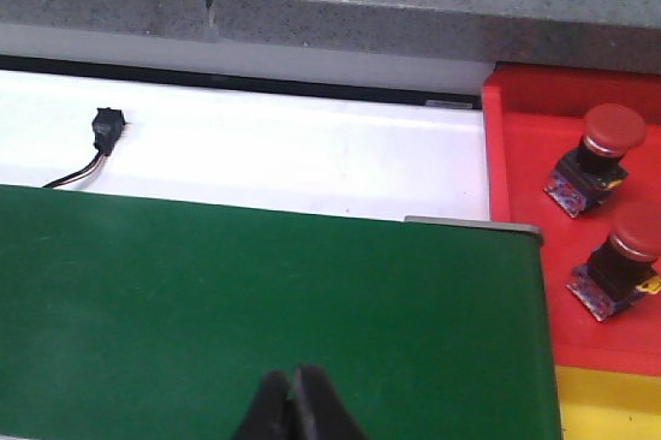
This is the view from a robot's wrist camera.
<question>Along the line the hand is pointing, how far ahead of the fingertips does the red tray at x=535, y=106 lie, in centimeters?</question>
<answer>39.3 cm</answer>
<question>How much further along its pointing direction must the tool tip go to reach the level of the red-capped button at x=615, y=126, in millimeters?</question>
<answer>282 mm</answer>
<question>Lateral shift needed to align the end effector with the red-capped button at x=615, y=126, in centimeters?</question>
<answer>20.1 cm to the right</answer>
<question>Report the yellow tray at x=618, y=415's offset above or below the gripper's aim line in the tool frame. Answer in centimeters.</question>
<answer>13.9 cm down</answer>
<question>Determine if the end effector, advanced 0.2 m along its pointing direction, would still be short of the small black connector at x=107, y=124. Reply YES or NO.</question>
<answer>YES</answer>
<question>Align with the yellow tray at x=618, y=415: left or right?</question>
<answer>right</answer>
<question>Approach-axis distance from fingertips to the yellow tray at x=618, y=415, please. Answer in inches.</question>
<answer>7.7 in</answer>
